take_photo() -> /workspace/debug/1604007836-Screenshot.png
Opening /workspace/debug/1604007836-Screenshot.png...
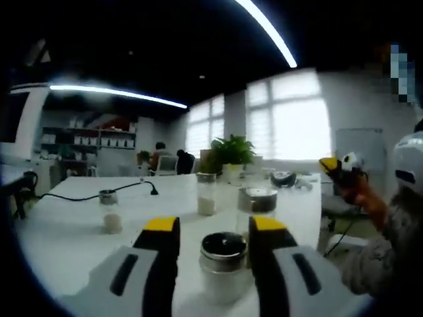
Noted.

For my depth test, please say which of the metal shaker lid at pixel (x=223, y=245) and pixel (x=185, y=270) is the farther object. pixel (x=185, y=270)
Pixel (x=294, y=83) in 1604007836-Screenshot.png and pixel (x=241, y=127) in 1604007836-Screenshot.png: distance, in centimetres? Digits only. 152.8
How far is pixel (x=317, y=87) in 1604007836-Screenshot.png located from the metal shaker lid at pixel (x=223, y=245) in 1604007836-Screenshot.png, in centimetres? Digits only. 281.6
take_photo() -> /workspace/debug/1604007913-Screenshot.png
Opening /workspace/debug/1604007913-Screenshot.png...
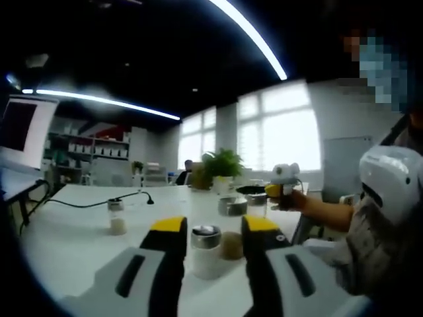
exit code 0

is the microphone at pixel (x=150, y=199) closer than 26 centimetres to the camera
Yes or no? No.
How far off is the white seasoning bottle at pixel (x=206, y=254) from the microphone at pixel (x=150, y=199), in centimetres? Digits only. 53.3
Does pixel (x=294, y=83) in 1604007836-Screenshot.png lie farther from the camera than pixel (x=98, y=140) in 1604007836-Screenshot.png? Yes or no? No.
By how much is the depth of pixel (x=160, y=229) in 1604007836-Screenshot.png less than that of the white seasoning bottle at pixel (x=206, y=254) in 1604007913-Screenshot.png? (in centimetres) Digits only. 7.5
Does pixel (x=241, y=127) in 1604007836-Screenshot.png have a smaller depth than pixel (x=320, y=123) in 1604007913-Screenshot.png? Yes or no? No.
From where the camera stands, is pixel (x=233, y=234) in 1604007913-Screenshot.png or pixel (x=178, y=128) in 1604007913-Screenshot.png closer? pixel (x=233, y=234) in 1604007913-Screenshot.png
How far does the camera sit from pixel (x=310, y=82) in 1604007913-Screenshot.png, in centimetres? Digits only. 195.4
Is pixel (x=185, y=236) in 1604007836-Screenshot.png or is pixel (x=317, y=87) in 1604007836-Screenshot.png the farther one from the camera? pixel (x=317, y=87) in 1604007836-Screenshot.png
